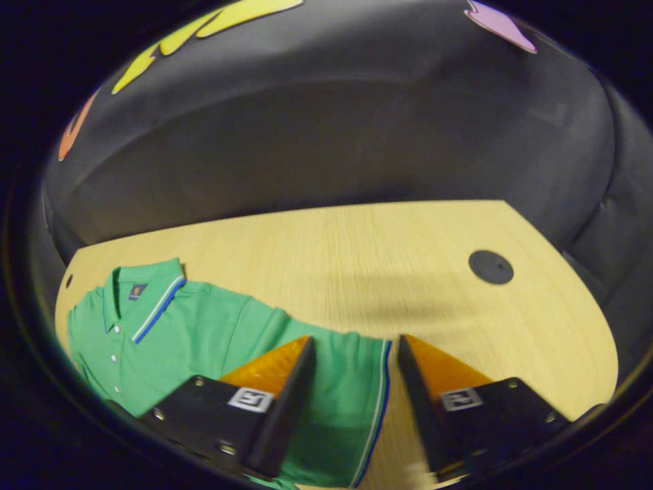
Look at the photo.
> Distance of the round black cap near column 490, row 267 relative to the wooden table near column 360, row 245? A rough figure will do. Tell me briefly.
Estimated: 14 cm.
> What's the camera's distance to the round black cap near column 490, row 267? A rough figure will do. Tell me briefly.
17 cm, roughly.
> Order the green polo shirt near column 190, row 333 and the wooden table near column 360, row 245 by distance to the camera: which is closest? Answer in a sentence.
That's the green polo shirt.
> which is deeper the point at column 290, row 233 or the sleeve near column 343, row 381
Answer in a sentence.
The point at column 290, row 233 is deeper.
> depth of the point at column 209, row 138
A rough figure will do. Tell me briefly.
Maybe 21 cm.
